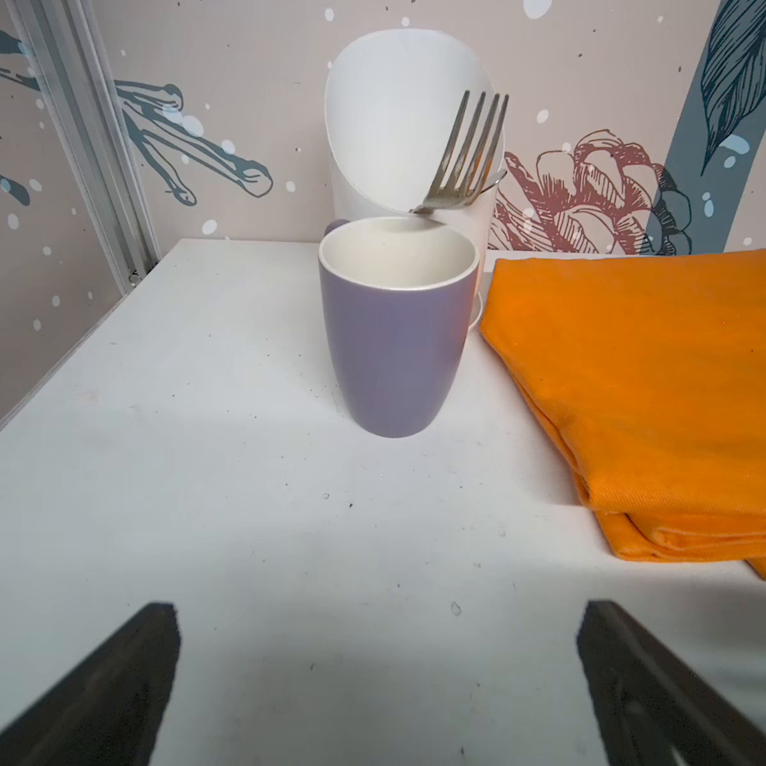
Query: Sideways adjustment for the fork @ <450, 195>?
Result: Maybe 1.3 in right.
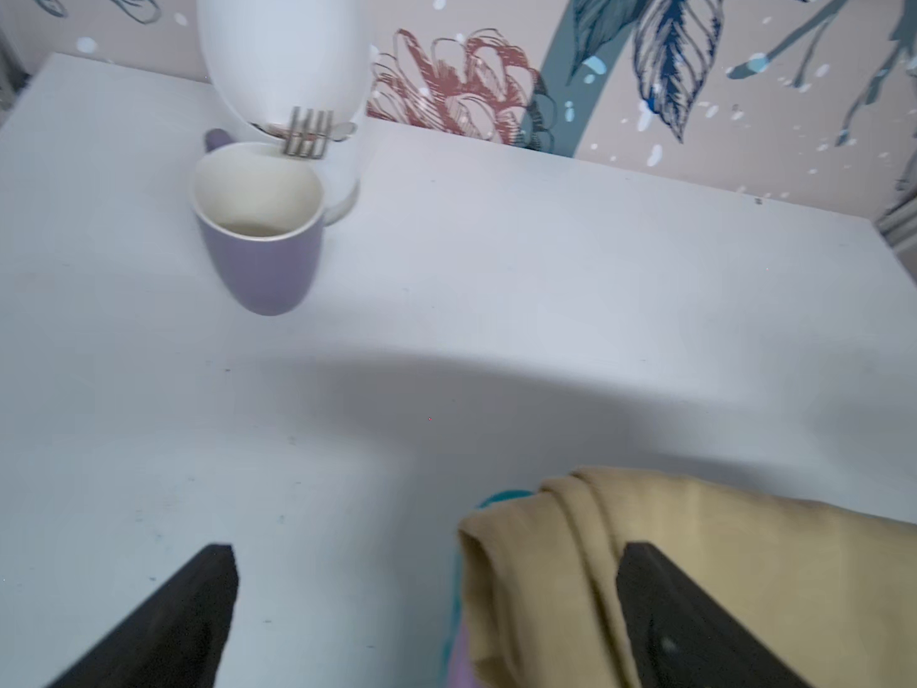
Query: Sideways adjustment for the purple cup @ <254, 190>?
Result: Maybe 5.0 in left.
